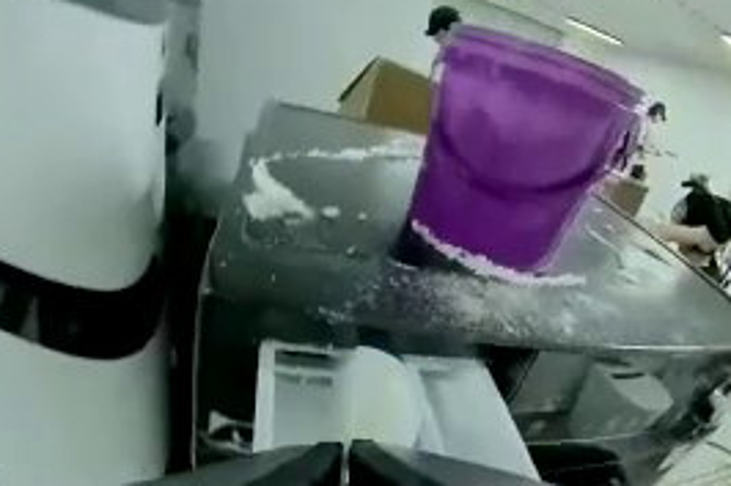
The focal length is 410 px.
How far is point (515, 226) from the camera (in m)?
0.298
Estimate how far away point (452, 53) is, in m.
0.288
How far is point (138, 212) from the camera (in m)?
0.458
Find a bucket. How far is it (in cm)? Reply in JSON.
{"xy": [526, 130], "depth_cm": 26.0}
